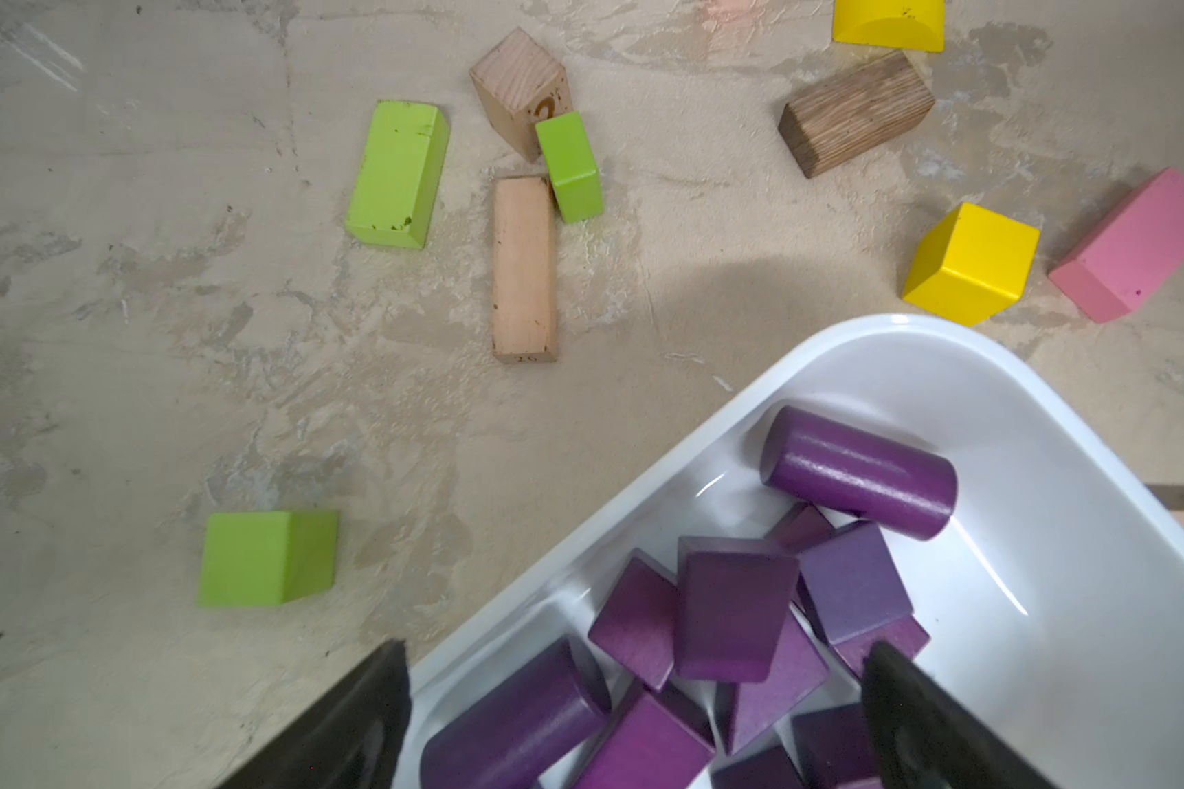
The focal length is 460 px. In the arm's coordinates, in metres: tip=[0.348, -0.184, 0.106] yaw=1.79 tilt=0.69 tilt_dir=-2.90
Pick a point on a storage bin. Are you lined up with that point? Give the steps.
Storage bin: at (1070, 572)
Going straight down, the gripper lands at: (640, 604)
Offset right in the picture: about 0.139 m
Offset up in the picture: about 0.010 m
Picture right, in the arm's axes = (cos(yaw), sin(yaw)) = (cos(1.79), sin(1.79)) = (-0.217, 0.976)
Picture up, in the arm's axes = (-sin(yaw), cos(yaw)) = (-0.976, -0.217)
Move = offset right * picture right + offset up * picture up = 0.139 * (-0.217, 0.976) + 0.010 * (-0.976, -0.217) = (-0.040, 0.133) m
Target = tip + move = (0.348, -0.184) + (-0.040, 0.133) = (0.308, -0.051) m
Distance to move = sqrt((-0.040)^2 + 0.133^2) = 0.139 m
Lined up (within 0.02 m)? 0.139 >= 0.02, so no
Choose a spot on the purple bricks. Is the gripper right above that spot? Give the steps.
Purple bricks: at (734, 606)
Going straight down, the gripper lands at: (640, 604)
Offset right in the picture: about 0.027 m
Offset up in the picture: about 0.003 m
Picture right, in the arm's axes = (cos(yaw), sin(yaw)) = (cos(1.79), sin(1.79)) = (-0.217, 0.976)
Picture up, in the arm's axes = (-sin(yaw), cos(yaw)) = (-0.976, -0.217)
Move = offset right * picture right + offset up * picture up = 0.027 * (-0.217, 0.976) + 0.003 * (-0.976, -0.217) = (-0.009, 0.026) m
Target = tip + move = (0.348, -0.184) + (-0.009, 0.026) = (0.339, -0.158) m
Distance to move = sqrt((-0.009)^2 + 0.026^2) = 0.028 m
Lined up (within 0.02 m)? 0.028 >= 0.02, so no
